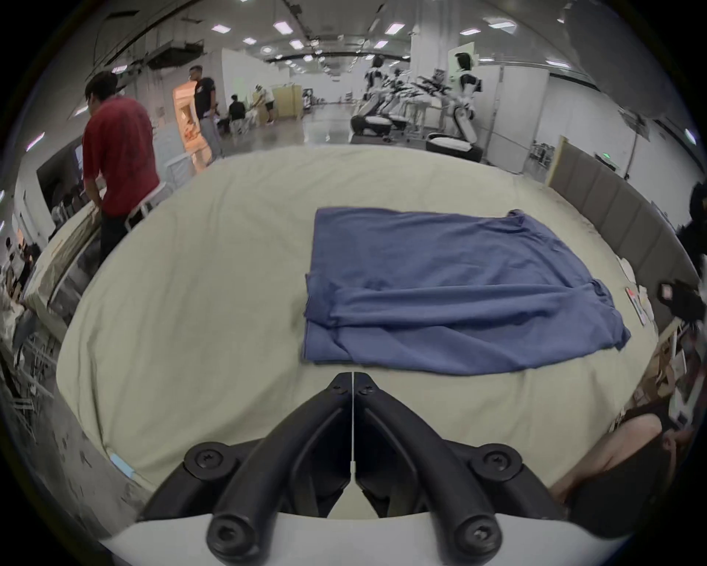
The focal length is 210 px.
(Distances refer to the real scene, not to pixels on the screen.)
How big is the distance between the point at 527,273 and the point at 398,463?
402 mm

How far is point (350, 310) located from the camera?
240 mm

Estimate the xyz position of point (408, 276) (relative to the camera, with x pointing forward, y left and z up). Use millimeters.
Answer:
(281, -75, 11)

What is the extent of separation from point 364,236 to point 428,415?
270 mm

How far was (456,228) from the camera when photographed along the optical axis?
1.212ft

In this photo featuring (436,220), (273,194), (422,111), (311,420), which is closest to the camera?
(311,420)

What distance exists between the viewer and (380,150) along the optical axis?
0.78 m

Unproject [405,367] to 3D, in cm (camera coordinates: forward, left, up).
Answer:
(19.7, -5.2, -8.4)

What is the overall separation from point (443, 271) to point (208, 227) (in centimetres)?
45.8

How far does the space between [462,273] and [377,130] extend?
3827mm

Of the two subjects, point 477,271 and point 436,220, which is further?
point 436,220

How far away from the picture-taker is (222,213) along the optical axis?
403 millimetres

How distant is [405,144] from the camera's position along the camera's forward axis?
2.87 metres

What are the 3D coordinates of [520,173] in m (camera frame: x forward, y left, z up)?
(1.973, -2.251, 1.502)

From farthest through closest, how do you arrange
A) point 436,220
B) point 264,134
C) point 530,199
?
point 264,134, point 530,199, point 436,220

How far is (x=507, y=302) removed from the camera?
258mm

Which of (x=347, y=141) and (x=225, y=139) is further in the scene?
(x=225, y=139)

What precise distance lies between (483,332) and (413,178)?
19.18 inches

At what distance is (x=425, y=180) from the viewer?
544 millimetres

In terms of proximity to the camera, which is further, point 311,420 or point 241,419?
point 241,419

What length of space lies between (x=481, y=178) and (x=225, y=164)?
1.06m

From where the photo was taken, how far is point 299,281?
271 millimetres

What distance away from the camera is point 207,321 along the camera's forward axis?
22.3cm
